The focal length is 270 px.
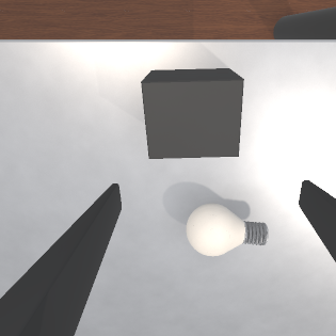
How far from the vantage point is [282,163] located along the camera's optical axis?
0.284 metres

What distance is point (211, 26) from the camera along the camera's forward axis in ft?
3.092

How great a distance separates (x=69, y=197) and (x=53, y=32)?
0.879m

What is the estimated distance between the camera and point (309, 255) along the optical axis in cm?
33.9

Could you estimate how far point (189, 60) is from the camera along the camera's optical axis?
9.70 inches

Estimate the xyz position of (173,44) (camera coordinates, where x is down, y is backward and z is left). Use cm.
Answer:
(-10.8, -24.2, -0.5)

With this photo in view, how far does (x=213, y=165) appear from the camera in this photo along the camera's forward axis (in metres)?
0.290

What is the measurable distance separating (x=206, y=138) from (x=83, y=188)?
0.170m

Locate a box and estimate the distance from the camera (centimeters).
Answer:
(192, 112), 19.6 centimeters

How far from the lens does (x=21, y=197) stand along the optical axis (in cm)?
32.1

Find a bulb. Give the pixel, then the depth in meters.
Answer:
(222, 230), 0.265 meters

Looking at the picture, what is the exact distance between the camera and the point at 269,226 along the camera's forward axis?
32.2 centimetres

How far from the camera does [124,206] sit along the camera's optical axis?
319mm

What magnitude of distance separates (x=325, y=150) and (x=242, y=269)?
7.36 inches

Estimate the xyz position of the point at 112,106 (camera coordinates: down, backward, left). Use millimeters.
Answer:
(-59, -269, 53)
